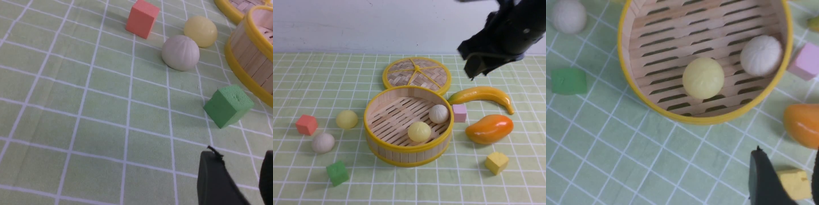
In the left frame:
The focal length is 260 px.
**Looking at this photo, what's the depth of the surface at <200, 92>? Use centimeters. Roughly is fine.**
33 centimeters or so.

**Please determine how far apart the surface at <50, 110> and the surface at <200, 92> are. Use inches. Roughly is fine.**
The distance is about 7 inches.

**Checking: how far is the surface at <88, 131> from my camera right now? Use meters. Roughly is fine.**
Close to 0.24 meters.

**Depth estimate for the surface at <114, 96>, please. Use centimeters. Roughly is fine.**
28 centimeters or so.

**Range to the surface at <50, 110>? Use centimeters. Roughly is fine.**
Maybe 24 centimeters.

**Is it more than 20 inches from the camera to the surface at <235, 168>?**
No

